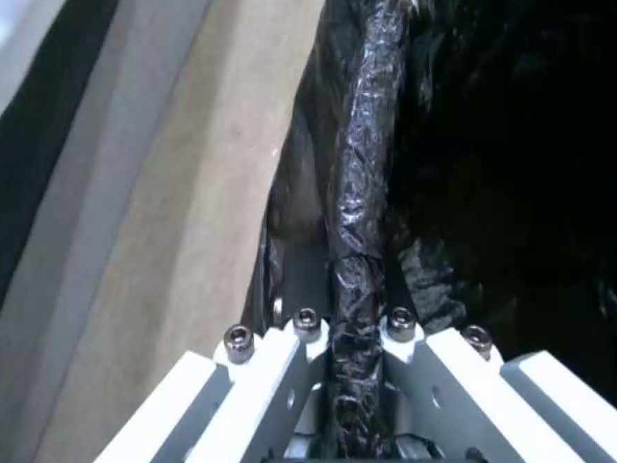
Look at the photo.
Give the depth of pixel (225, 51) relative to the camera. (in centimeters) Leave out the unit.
64.2
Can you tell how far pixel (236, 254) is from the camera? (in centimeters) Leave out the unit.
49.8
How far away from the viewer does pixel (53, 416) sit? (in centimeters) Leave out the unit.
44.2
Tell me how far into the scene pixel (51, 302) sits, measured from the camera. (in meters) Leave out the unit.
0.423
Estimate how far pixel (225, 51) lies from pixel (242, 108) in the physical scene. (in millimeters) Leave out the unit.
116
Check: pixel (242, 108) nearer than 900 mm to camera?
yes
